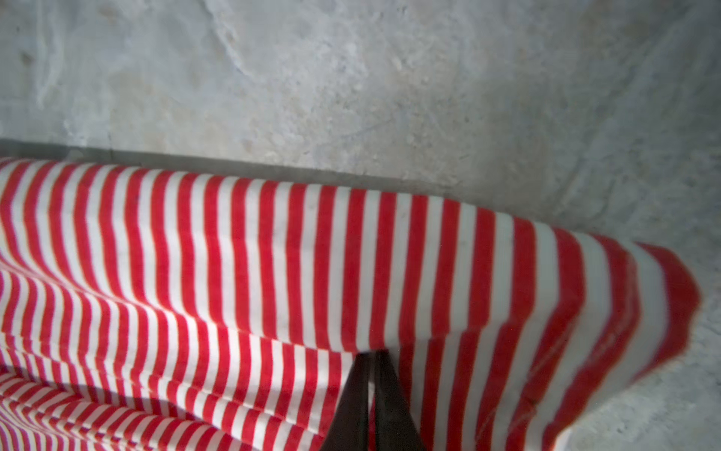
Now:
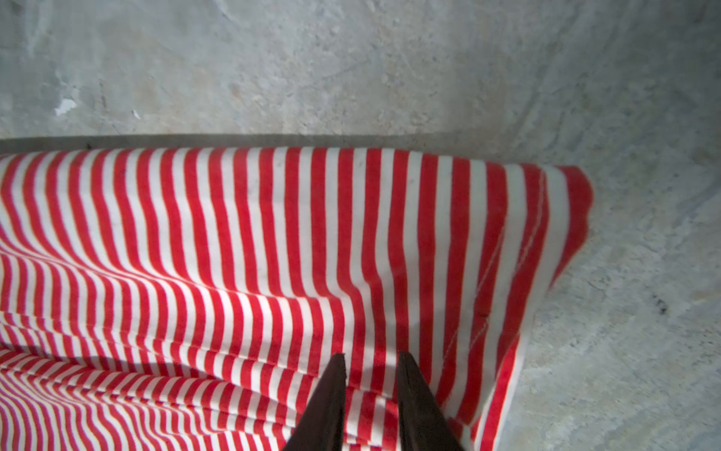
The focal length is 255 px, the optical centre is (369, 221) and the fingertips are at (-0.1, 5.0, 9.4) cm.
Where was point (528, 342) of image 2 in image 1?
[573, 429]
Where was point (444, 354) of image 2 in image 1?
[478, 431]
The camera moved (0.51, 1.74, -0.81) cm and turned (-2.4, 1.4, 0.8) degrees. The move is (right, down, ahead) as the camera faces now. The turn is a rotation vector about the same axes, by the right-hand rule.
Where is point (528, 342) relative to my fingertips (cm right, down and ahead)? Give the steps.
In image 1: (573, 429)
Lens distortion: small
With the camera's turn undone = (573, 429) rotated by (2.4, -1.4, -0.8) degrees = (559, 406)
Disparity in y = 406 - 342 = 64 px
Pixels from centre = 406 - 221 = 185 px
Depth = (focal length * move down - pixels from centre * move ahead) / disparity = (255 * 1.74 - 185 * (-0.81)) / 64 = (443.7 - (-149.85)) / 64 = 593.55 / 64 = 9.3 cm
Right of the camera ≈ 5.8 cm
Down from the camera ≈ 4.1 cm
From the fingertips = (right, down, depth) - fingertips = (5.8, 4.1, 9.3) - (-0.1, 5.0, 9.4) = (5.9, -0.9, -0.1) cm
Is that point where the fingertips would close? no
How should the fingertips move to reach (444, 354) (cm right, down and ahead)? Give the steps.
In image 1: (478, 431)
Lens distortion: small
With the camera's turn undone = (478, 431) rotated by (2.4, -1.4, -0.8) degrees = (470, 410)
Disparity in y = 410 - 354 = 56 px
Pixels from centre = 410 - 221 = 189 px
Depth = (focal length * move down - pixels from centre * move ahead) / disparity = (255 * 1.74 - 189 * (-0.81)) / 56 = (443.7 - (-153.09)) / 56 = 596.79 / 56 = 10.7 cm
Right of the camera ≈ 3.1 cm
Down from the camera ≈ 5.2 cm
From the fingertips = (right, down, depth) - fingertips = (3.1, 5.2, 10.7) - (-0.1, 5.0, 9.4) = (3.2, 0.2, 1.3) cm
Is that point where the fingertips would close? maybe
